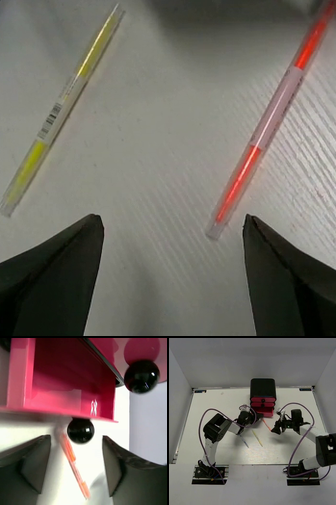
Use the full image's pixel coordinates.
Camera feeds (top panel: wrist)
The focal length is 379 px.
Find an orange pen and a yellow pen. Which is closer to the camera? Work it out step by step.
Orange pen: pixel (270, 129), depth ≈ 20.3 cm
Yellow pen: pixel (62, 110), depth ≈ 23.8 cm
Compare the depths: 20.3 < 23.8
Closer to the camera: orange pen
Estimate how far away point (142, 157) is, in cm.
22.6
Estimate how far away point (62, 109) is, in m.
0.24
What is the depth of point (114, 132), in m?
0.23
